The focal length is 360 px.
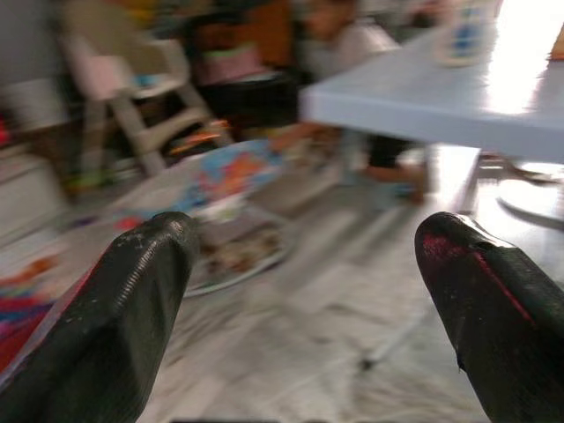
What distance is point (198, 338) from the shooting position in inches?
41.13

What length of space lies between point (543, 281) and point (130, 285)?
0.07 m

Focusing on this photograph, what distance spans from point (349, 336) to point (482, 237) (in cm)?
99.8

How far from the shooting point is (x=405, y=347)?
96.3cm

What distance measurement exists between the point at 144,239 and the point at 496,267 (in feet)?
0.23

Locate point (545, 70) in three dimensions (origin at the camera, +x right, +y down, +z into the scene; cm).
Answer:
(38.2, -20.8, 52.3)

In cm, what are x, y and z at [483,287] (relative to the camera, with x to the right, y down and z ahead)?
(3.9, 1.5, 7.0)

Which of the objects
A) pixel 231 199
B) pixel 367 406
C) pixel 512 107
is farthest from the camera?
pixel 231 199

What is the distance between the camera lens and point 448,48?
558 millimetres

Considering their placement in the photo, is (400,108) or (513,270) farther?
(400,108)

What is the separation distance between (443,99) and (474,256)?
17.32 inches

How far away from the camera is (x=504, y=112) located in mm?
396

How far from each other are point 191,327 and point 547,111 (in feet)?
3.29

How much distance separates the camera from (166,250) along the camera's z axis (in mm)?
80

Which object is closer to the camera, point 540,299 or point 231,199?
point 540,299

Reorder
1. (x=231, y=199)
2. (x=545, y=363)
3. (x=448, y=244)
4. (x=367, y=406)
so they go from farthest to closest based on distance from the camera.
(x=231, y=199)
(x=367, y=406)
(x=448, y=244)
(x=545, y=363)

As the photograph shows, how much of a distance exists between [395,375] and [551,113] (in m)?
0.74

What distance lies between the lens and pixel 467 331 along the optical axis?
0.250 ft

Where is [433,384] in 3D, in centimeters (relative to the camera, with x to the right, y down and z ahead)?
(36.8, 42.8, 88.7)

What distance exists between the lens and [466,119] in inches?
15.90

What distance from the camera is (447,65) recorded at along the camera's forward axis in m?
0.57

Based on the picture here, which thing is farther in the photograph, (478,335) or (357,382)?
(357,382)

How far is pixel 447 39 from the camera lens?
0.55 metres
